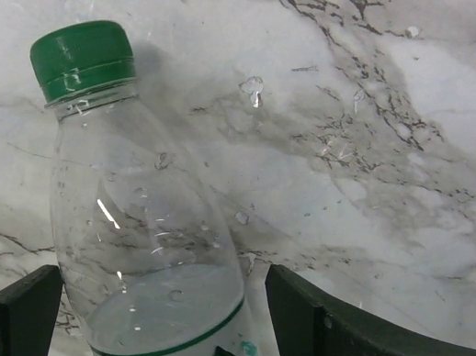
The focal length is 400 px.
Is the width of the green cap at column 83, row 54 greater than 3 centimeters?
A: No B: Yes
-> A
Image-space vertical direction of the green cap at column 83, row 54 relative to the bottle: up or down?
A: up B: down
-> A
